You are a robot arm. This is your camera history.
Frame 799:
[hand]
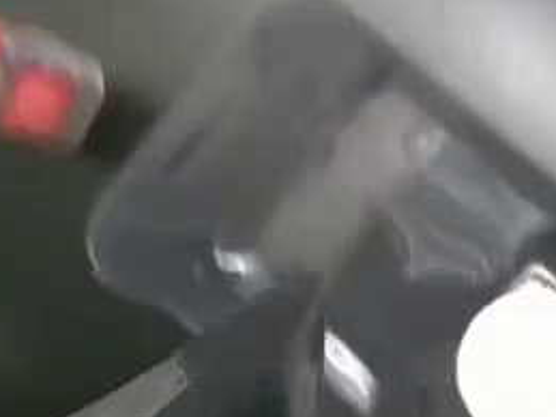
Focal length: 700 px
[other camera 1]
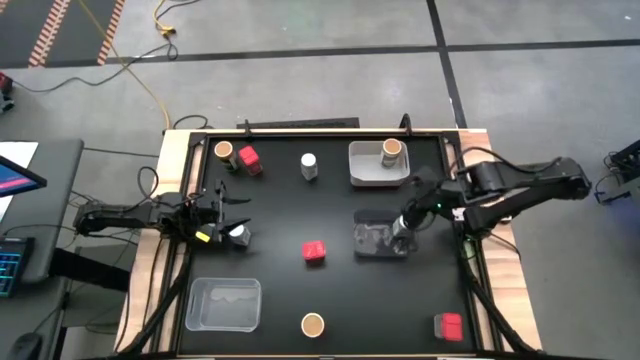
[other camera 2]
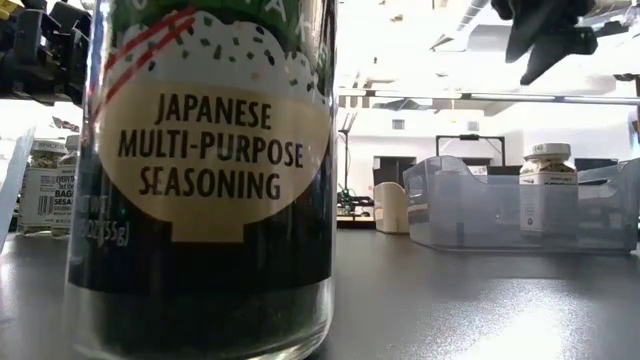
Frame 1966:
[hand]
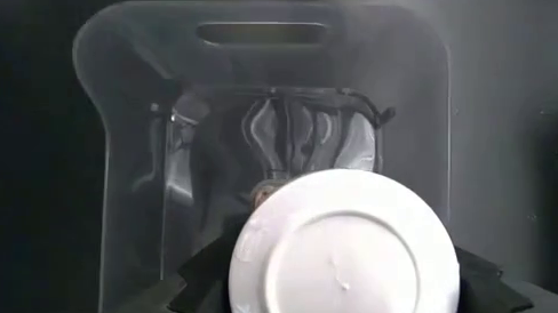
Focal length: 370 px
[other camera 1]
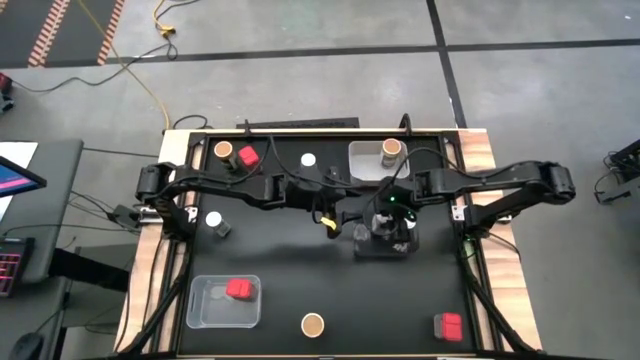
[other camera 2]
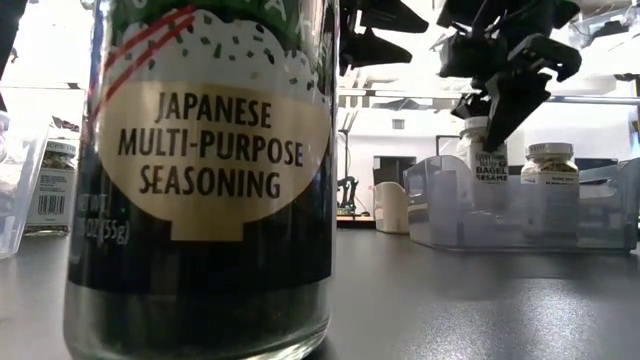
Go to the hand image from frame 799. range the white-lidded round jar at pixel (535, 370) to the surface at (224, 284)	19.4cm
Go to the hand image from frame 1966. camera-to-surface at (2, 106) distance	23.7cm
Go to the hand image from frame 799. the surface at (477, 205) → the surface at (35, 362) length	24.7cm
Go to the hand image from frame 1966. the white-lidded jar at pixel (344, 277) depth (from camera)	6.9cm
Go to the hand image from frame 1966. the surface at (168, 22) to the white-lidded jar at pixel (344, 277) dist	11.9cm
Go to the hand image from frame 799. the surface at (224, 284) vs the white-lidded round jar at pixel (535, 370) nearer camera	The white-lidded round jar at pixel (535, 370)
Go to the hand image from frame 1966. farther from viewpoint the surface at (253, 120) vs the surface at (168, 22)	The surface at (253, 120)
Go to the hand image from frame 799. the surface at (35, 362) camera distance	39.4cm
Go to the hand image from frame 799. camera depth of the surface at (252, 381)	7.5cm
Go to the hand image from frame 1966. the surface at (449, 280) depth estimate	6.9cm
